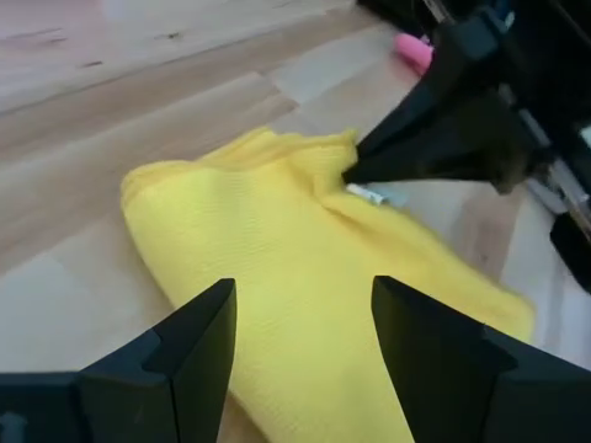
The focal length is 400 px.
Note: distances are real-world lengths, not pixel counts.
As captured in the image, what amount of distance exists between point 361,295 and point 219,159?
102 mm

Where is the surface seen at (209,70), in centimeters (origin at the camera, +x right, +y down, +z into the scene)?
(-6.1, -10.6, 27.8)

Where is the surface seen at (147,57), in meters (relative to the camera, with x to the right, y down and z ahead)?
(-0.099, -0.109, 0.258)

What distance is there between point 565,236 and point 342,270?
0.104 m

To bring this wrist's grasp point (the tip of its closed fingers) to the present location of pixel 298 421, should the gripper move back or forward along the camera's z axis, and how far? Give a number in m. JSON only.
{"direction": "forward", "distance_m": 0.029}

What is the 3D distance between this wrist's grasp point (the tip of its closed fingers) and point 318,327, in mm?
60

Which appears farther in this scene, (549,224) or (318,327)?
(549,224)

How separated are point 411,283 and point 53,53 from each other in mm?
238

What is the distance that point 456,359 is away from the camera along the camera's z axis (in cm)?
6.9

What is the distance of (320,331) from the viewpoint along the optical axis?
6.46 inches

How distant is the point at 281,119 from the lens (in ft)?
0.901

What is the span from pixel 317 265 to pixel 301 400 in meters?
0.061

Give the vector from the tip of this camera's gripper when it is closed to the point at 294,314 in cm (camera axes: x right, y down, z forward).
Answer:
(-0.2, 1.8, 5.4)

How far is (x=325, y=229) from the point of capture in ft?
0.655

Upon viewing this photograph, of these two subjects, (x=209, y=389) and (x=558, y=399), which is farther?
(x=209, y=389)

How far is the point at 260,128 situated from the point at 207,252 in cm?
11.8

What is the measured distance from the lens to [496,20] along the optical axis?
0.183 meters

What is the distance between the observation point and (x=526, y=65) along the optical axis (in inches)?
6.84

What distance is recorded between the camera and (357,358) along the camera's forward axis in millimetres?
164

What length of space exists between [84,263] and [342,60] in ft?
1.020

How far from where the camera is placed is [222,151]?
21.9 centimetres

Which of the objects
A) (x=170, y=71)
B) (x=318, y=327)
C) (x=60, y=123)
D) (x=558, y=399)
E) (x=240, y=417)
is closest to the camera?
(x=558, y=399)

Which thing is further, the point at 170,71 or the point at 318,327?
the point at 170,71

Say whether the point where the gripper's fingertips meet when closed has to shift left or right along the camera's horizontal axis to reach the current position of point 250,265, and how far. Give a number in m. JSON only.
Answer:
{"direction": "left", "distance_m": 0.021}

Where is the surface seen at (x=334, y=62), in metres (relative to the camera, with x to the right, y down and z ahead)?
(0.035, -0.146, 0.370)

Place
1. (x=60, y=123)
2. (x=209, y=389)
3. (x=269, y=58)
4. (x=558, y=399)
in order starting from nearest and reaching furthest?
(x=558, y=399), (x=209, y=389), (x=60, y=123), (x=269, y=58)

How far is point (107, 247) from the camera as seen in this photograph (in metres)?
0.162
